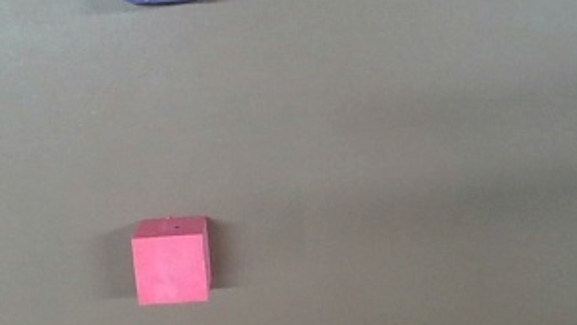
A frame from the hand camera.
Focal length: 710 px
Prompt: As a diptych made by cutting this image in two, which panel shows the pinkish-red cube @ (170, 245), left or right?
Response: left

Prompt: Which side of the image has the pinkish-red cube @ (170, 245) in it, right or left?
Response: left

